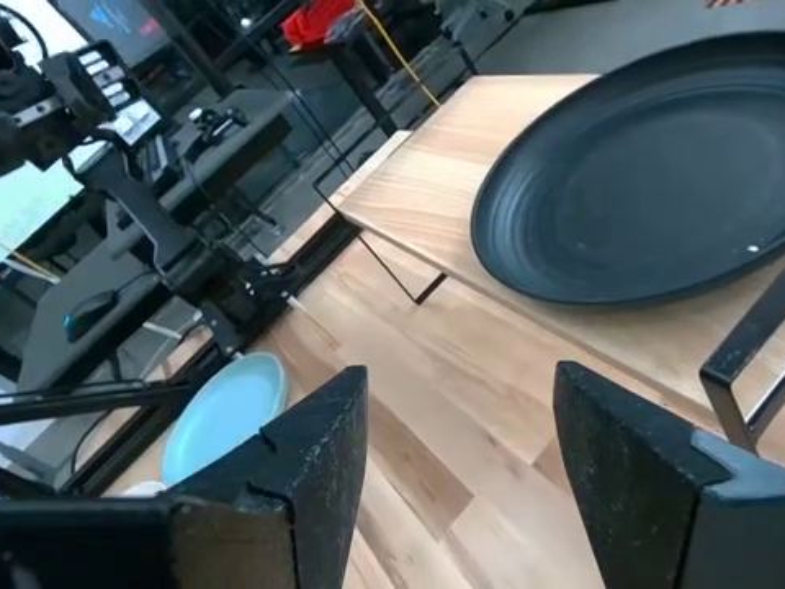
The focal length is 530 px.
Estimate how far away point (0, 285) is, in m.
3.028
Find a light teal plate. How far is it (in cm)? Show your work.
Position in the image: (241, 400)
Edges: (164, 464), (280, 365)
Span in pixels = sqrt((280 - 164)**2 + (464 - 365)**2) = 153 px
Physical span ~ 18.5 cm
Depth = focal length * physical span / span in pixels = 530 * 18.5 / 153 = 64.1 cm
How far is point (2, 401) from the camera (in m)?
0.662
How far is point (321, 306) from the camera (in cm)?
71.7
